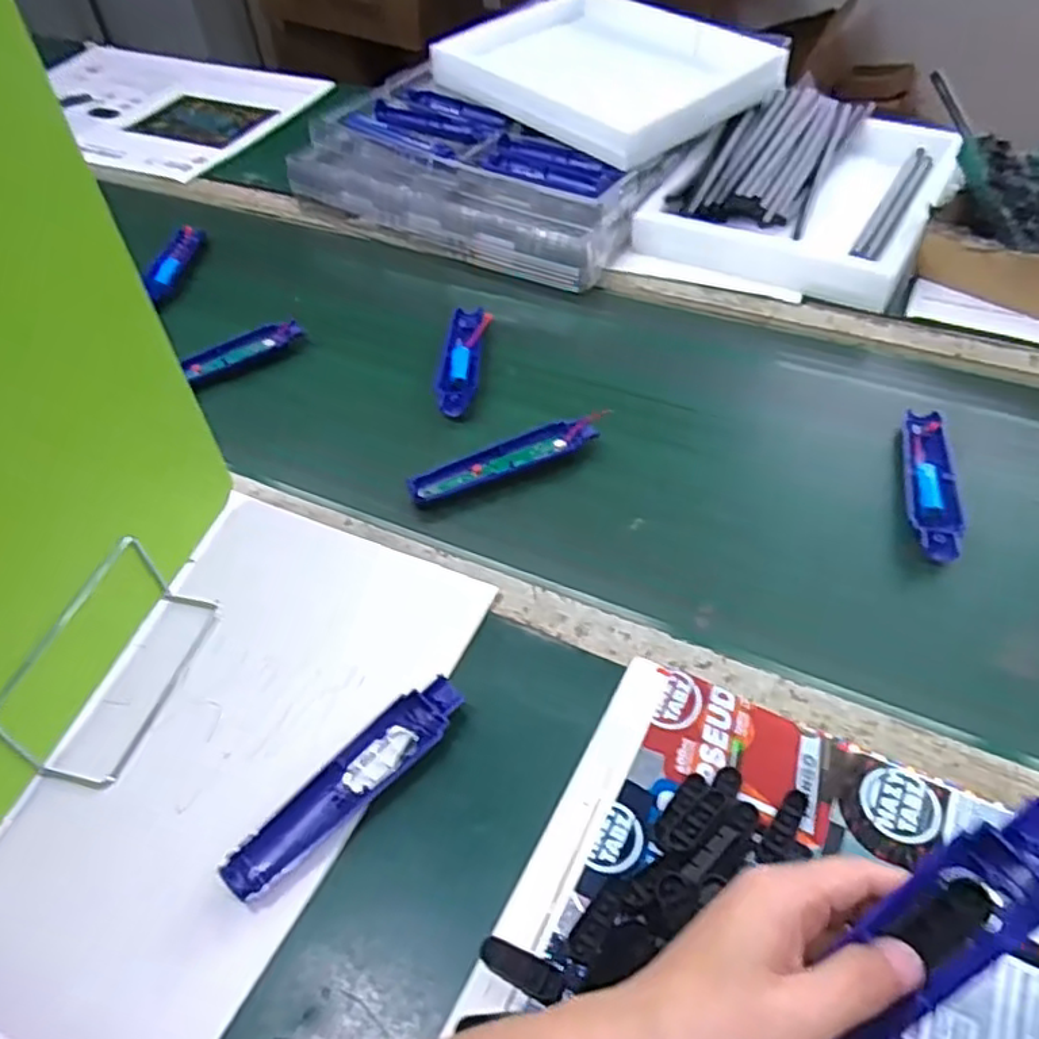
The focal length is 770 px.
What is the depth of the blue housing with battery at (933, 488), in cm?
62.6
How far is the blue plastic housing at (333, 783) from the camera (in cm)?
48.2
